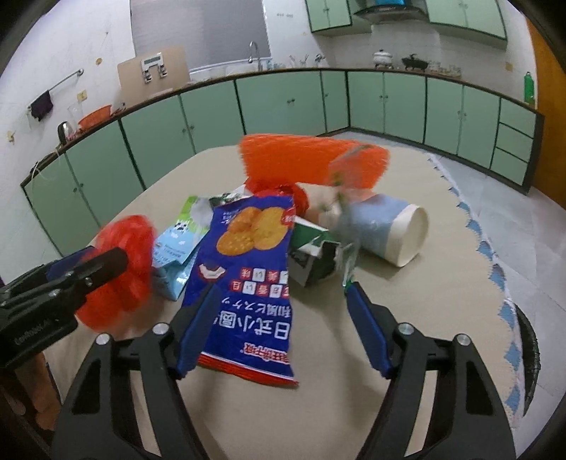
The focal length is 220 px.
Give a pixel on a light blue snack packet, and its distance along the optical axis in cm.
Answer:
(176, 247), 20.0 cm

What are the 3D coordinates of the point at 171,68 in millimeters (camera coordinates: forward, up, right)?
(1116, 1234, -852)

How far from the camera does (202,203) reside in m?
0.231

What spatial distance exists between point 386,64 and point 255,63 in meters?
1.394

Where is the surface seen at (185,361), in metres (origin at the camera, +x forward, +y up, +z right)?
(0.065, -0.049, -0.037)

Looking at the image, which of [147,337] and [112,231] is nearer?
[147,337]

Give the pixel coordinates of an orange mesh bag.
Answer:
(304, 159)

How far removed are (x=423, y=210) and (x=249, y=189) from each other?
157mm

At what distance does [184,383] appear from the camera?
111 millimetres

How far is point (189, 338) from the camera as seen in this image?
0.074 meters

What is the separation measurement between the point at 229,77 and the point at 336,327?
1707 mm

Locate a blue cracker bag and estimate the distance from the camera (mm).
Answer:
(247, 268), 138 mm

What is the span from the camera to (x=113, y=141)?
98.0 cm

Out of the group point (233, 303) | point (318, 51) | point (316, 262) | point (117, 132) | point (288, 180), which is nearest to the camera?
point (233, 303)

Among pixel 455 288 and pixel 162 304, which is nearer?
pixel 455 288

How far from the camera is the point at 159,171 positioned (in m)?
1.298

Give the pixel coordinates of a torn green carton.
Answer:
(311, 258)

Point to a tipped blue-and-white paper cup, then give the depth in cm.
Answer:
(389,230), 14.5 cm

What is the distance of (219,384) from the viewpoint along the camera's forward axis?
0.111m

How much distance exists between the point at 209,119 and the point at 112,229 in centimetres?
151.5

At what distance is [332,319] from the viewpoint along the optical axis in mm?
141

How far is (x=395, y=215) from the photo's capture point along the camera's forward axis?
0.148 metres
